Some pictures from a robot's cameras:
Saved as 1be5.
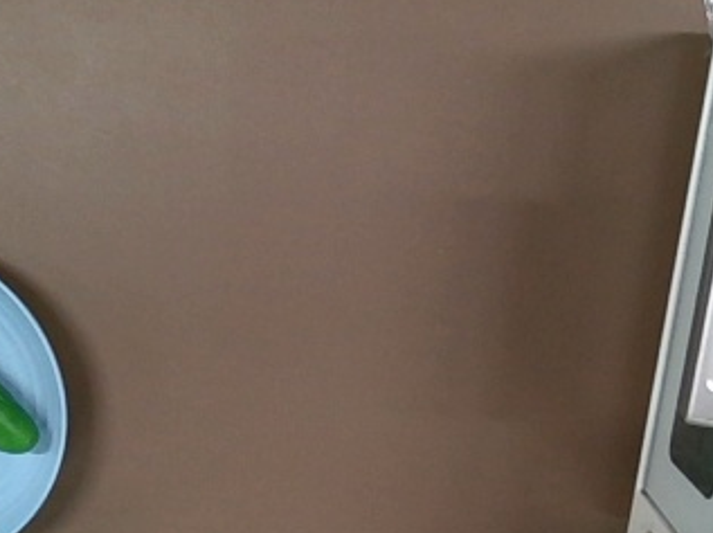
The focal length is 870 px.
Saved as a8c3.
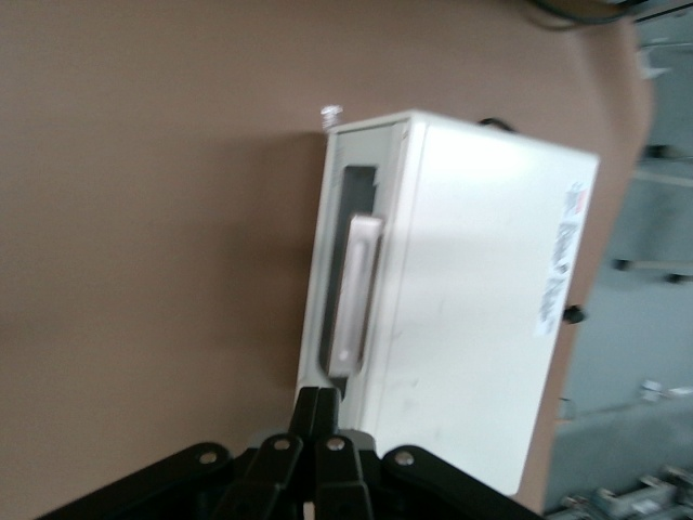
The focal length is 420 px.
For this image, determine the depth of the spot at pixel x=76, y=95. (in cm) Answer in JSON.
{"answer_cm": 38.7}
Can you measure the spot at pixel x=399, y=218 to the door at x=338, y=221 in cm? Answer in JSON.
{"answer_cm": 12.6}
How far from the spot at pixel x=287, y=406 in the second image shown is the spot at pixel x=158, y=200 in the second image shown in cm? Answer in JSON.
{"answer_cm": 30.2}
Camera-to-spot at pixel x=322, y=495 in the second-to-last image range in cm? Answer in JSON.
{"answer_cm": 59.0}
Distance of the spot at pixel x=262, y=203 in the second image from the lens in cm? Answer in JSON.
{"answer_cm": 48.0}
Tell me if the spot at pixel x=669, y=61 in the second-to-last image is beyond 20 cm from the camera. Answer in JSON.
{"answer": true}
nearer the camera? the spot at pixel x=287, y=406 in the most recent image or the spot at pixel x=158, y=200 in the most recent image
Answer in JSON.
{"answer": "spot at pixel x=158, y=200 in the most recent image"}
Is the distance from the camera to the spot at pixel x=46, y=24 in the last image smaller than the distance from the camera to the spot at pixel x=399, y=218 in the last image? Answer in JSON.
{"answer": false}
